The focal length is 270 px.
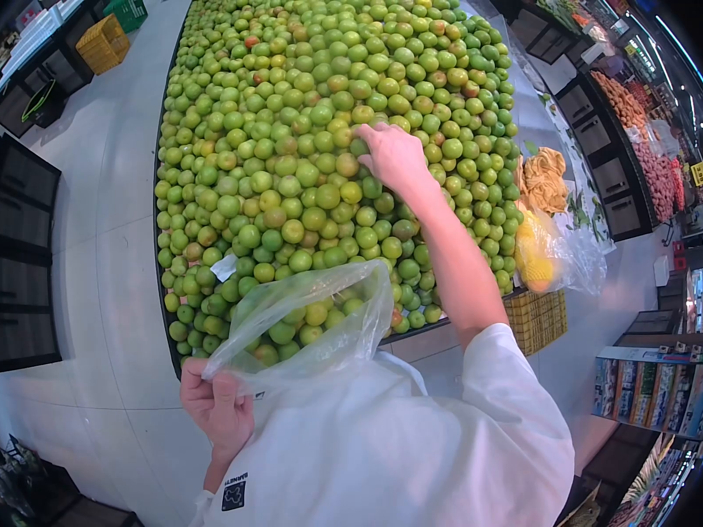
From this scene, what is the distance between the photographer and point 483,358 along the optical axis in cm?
27.8

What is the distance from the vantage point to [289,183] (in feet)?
1.384

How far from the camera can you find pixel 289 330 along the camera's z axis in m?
0.376

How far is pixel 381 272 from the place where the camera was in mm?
315

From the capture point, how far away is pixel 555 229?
0.458m

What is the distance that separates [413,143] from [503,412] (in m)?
0.338

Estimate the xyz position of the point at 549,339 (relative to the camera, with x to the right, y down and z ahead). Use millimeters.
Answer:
(994, 370, 1040)

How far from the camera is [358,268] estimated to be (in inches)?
11.17

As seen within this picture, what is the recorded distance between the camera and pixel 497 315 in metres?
0.325

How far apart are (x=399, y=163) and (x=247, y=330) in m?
0.269

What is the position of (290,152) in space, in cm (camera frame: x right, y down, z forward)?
(-10.3, -19.0, 42.5)

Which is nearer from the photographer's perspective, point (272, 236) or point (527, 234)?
point (272, 236)

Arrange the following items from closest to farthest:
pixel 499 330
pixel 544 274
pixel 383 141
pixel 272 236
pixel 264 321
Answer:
1. pixel 264 321
2. pixel 499 330
3. pixel 383 141
4. pixel 272 236
5. pixel 544 274

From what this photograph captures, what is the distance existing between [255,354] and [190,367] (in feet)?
0.518

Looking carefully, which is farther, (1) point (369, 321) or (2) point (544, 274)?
(2) point (544, 274)

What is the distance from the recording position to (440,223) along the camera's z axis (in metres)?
0.328

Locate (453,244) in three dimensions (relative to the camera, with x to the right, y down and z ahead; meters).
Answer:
(0.130, -0.025, 0.328)

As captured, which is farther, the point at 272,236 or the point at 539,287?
the point at 539,287

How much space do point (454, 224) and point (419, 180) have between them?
7.1 cm

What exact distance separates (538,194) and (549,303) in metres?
0.798

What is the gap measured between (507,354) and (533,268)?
380mm

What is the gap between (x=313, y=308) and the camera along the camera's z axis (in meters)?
0.387

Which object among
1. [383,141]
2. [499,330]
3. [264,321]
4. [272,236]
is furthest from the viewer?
[272,236]
